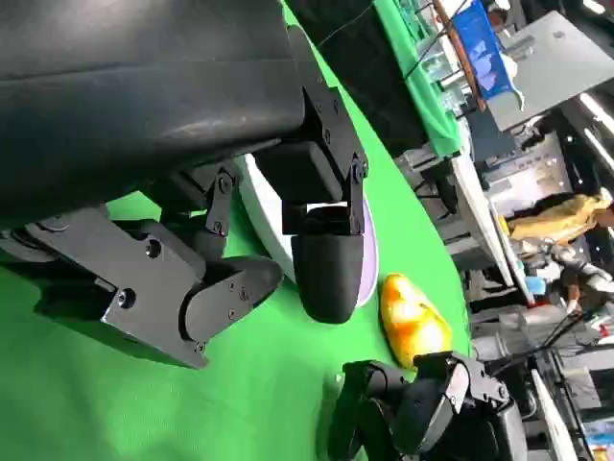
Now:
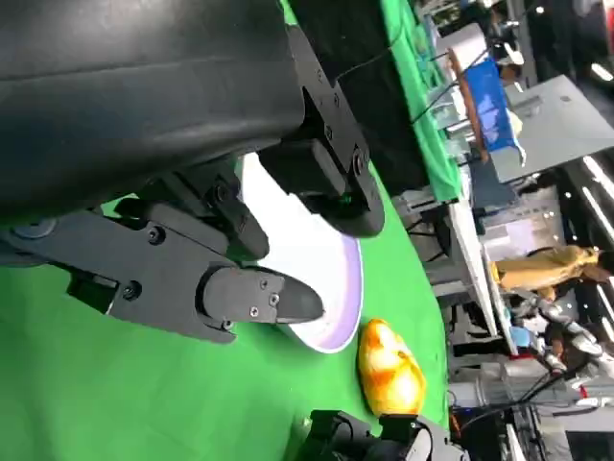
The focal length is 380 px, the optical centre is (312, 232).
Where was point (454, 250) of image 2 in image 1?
[461, 205]
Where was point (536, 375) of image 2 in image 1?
[555, 320]
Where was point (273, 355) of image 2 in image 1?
[297, 316]
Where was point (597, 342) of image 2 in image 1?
[612, 280]
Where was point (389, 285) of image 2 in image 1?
[402, 242]
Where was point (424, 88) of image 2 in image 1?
[412, 41]
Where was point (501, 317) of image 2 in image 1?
[514, 268]
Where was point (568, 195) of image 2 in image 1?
[569, 139]
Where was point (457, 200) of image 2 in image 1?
[458, 153]
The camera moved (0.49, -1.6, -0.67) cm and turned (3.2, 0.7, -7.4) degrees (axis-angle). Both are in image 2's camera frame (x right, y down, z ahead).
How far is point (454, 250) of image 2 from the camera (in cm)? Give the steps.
Same point in image 1: (461, 205)
Lens distortion: small
Without the rotation = (461, 205) rotated by (-3.2, -0.7, 7.4) degrees = (456, 245)
Parallax in y = 245 - 250 = -5 px, too small to triangulate
Estimated depth ≈ 123.7 cm
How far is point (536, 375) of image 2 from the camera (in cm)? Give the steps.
Same point in image 1: (555, 320)
Lens distortion: small
Without the rotation = (555, 320) rotated by (-3.2, -0.7, 7.4) degrees = (538, 373)
Parallax in x = 538 - 536 = 2 px, too small to triangulate
Estimated depth ≈ 231.0 cm
